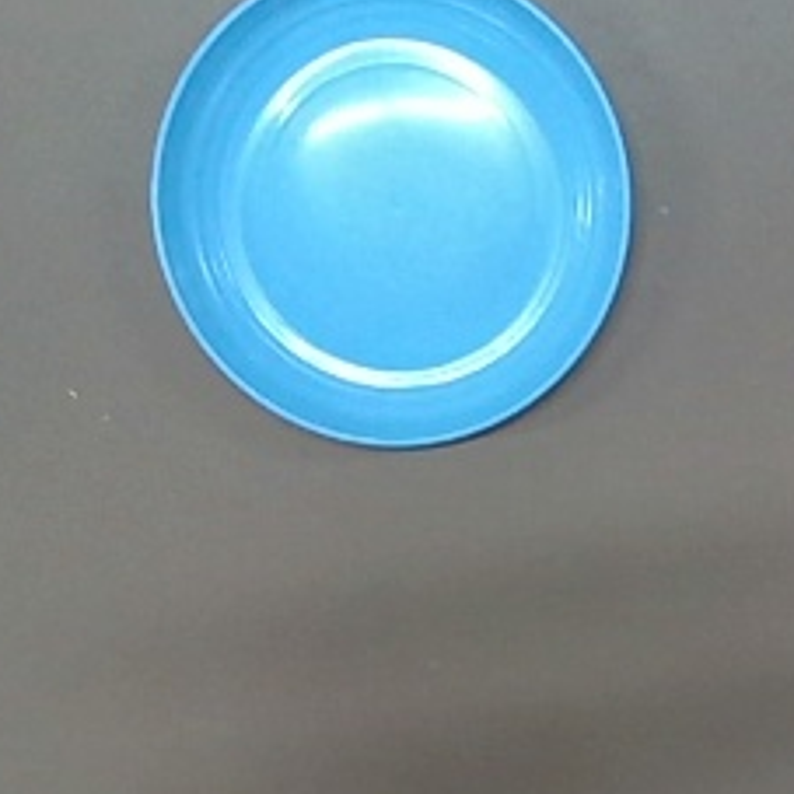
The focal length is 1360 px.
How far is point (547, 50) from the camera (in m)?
0.546
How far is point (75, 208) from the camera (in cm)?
58.0
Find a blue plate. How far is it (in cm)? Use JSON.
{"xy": [393, 176], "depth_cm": 57.0}
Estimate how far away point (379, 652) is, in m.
0.624
